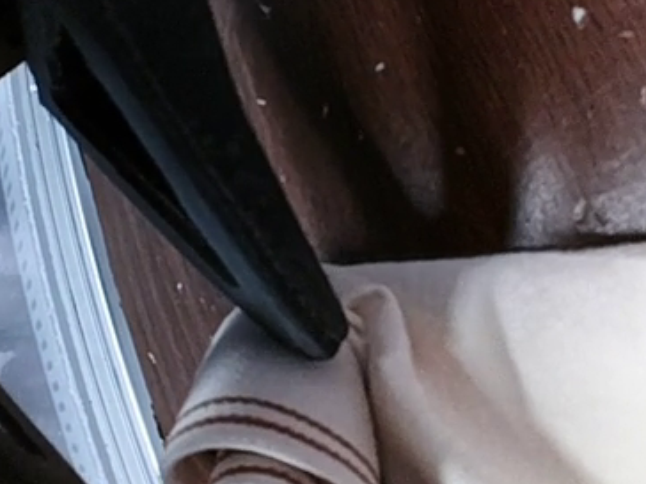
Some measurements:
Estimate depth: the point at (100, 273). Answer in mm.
around 215mm
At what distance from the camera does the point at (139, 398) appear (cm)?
around 20.3cm
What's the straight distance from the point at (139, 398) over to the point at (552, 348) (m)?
around 0.168m
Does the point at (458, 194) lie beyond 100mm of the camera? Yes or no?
no
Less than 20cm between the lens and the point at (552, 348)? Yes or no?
yes
